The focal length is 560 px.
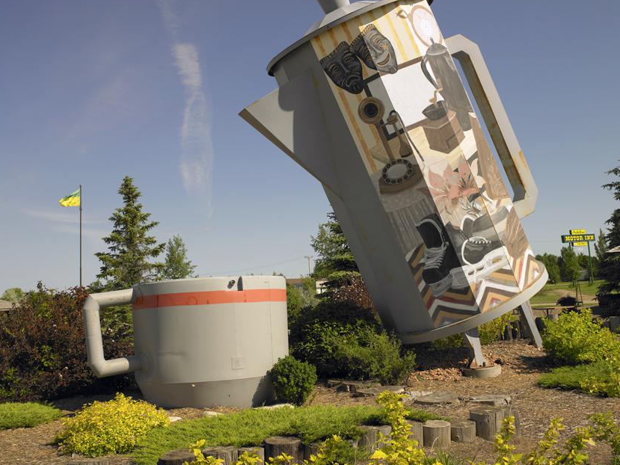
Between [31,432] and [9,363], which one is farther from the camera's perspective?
[9,363]

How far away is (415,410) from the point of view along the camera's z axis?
735 centimetres

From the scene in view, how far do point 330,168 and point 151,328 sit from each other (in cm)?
537

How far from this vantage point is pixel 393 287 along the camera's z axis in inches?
488

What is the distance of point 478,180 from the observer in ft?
38.9

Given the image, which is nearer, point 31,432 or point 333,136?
point 31,432

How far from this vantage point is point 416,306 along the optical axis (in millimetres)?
12054

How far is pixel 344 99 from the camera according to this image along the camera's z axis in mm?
11930

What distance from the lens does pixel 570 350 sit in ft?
38.2

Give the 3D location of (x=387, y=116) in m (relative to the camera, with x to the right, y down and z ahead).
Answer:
(1.63, -2.43, 11.66)

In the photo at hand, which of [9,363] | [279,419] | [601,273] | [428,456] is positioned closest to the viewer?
[428,456]

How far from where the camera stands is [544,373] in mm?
11622

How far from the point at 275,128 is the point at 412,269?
4.24 metres

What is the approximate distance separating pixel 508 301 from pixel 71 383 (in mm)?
9089

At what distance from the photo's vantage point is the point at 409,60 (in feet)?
38.7

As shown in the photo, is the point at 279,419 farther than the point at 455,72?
No

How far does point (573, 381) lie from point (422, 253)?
3671mm

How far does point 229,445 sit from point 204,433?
2.77 ft

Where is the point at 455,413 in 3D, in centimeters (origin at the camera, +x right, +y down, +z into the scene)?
(213, 266, 820)

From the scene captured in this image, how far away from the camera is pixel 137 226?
3665cm

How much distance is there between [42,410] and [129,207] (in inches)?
1131

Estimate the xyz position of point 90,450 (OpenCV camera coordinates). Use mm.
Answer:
(-2650, 2635, 6733)

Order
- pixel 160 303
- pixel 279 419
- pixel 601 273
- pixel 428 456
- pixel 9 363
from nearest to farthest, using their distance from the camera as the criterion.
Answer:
pixel 428 456 → pixel 279 419 → pixel 160 303 → pixel 9 363 → pixel 601 273
